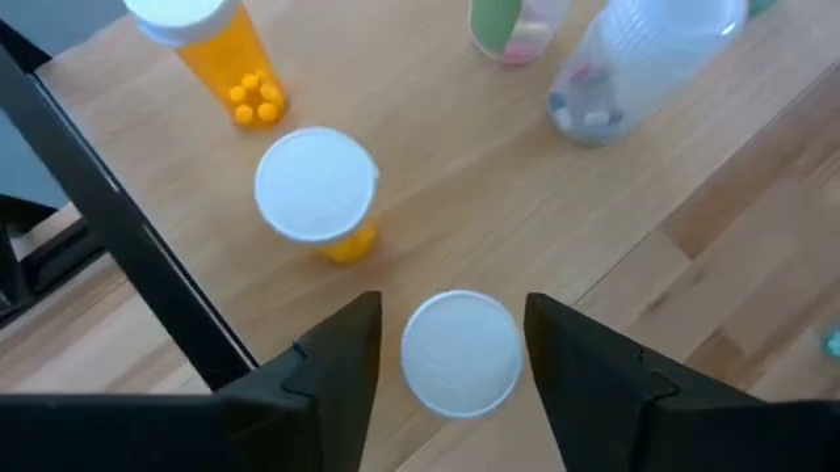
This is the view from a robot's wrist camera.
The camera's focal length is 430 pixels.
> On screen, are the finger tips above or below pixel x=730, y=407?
Above
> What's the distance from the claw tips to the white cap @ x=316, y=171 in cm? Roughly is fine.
Around 5 cm
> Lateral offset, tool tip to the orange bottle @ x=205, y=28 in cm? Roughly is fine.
6 cm left
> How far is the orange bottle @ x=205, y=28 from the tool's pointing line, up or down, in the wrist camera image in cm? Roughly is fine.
7 cm up
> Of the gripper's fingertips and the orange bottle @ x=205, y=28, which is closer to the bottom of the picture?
The gripper's fingertips
